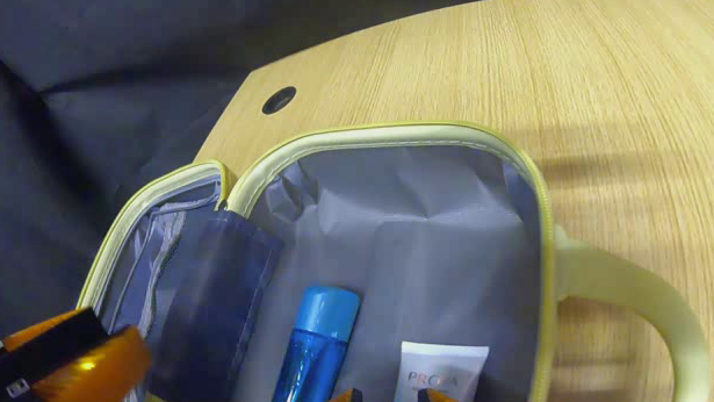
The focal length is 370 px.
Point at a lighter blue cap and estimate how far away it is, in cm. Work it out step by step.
Pixel: (331, 310)
Edges: (301, 303), (354, 318)
Apparent size = √((354 − 301)² + (318 − 303)²) = 55 px
Physical size ≈ 3.6 cm
Distance = focal length × physical size / apparent size = 370 × 3.6 / 55 = 24.2 cm
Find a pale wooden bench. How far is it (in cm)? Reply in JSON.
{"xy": [677, 151], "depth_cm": 18.8}
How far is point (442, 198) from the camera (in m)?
0.238
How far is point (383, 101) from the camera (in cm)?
33.9
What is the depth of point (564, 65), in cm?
26.2
